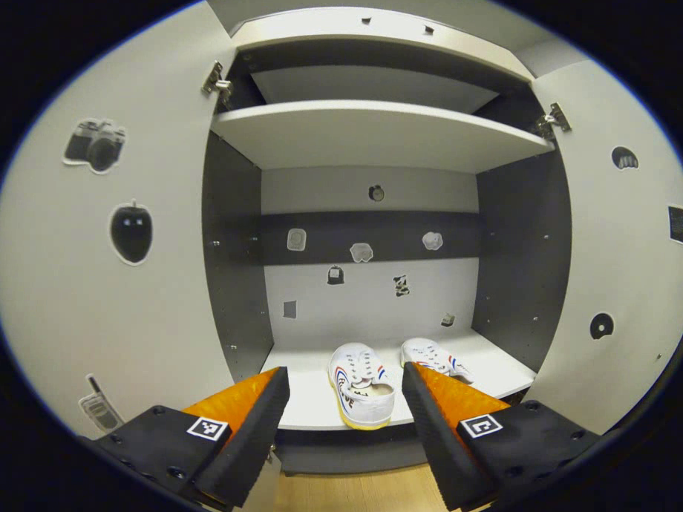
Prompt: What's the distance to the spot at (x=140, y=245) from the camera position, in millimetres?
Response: About 121 millimetres from the camera.

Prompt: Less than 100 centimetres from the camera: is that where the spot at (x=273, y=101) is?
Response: yes

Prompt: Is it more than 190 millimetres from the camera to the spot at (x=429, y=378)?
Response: no

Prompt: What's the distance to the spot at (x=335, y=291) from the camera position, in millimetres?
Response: Around 508 millimetres.

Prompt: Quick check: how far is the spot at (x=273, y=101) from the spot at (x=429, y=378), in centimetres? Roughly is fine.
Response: 59 centimetres

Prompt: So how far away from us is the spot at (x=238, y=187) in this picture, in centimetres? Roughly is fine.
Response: 34 centimetres.

